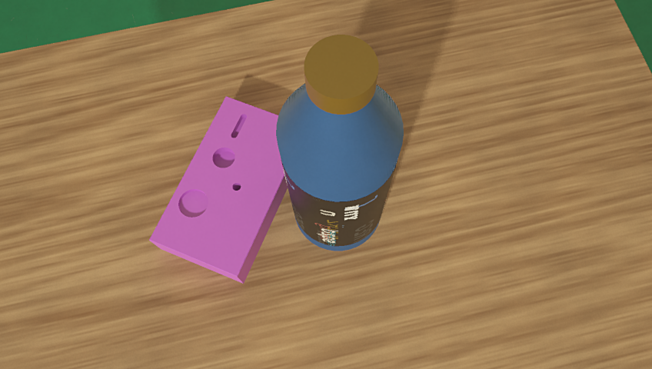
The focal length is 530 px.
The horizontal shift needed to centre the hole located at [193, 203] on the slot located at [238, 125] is 0.065 meters.
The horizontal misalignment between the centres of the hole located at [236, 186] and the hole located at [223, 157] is 0.024 meters.
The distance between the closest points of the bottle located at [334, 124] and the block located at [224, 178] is 0.009 meters.
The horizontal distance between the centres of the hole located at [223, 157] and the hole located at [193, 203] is 0.039 meters.
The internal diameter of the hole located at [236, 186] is 0.006 meters.
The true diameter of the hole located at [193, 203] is 0.021 meters.
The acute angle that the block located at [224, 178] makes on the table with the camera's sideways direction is 68 degrees.
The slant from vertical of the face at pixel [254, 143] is 90 degrees.
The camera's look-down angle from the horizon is 70 degrees.
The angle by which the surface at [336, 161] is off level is 63 degrees.
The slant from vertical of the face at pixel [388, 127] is 27 degrees.
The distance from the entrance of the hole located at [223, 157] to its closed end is 0.007 meters.
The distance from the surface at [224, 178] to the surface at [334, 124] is 0.162 meters.
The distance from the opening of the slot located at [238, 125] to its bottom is 0.006 meters.
